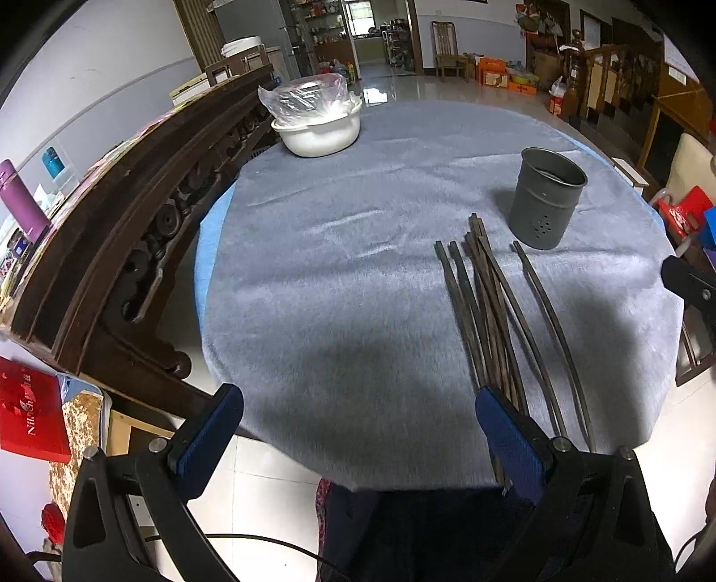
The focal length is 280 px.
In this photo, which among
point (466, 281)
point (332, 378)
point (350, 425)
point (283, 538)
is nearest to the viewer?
point (350, 425)

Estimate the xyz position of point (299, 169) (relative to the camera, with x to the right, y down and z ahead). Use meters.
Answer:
(-0.105, -0.250, 0.447)

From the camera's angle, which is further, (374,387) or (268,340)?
(268,340)

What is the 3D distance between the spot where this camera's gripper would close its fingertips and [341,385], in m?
0.099

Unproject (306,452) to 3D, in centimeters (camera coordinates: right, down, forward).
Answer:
(-4.0, 11.4, 19.1)

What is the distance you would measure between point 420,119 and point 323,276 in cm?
48.9

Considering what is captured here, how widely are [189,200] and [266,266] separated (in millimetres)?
258

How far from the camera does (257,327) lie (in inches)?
10.63

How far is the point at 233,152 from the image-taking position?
52.9 cm

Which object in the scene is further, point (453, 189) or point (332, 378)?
point (453, 189)

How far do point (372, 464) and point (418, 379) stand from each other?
7.8 centimetres

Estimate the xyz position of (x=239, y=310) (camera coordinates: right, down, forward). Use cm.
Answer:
(-13.2, 0.4, 28.8)

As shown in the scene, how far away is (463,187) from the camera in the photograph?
34.6cm

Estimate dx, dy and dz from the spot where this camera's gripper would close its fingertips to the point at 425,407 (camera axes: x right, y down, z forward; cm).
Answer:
(5.4, 4.4, 7.1)

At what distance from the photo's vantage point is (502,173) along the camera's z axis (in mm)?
357

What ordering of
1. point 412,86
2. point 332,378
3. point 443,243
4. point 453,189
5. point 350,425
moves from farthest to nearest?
point 412,86 > point 453,189 > point 443,243 > point 332,378 > point 350,425

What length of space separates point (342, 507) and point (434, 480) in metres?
0.120

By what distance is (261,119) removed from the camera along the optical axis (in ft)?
2.101

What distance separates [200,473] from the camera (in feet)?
0.213

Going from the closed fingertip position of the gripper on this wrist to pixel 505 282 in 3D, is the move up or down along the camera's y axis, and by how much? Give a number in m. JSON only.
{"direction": "up", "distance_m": 0.059}

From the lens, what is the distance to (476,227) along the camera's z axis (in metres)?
0.286

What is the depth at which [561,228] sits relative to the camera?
0.784ft

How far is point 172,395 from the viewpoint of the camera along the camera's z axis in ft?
1.123

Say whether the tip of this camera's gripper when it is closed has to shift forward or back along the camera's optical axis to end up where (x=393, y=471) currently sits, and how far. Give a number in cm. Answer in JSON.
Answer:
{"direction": "forward", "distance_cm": 4.5}

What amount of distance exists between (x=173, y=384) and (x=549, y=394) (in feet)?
1.583

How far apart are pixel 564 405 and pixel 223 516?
980 mm

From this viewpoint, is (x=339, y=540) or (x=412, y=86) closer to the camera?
(x=339, y=540)
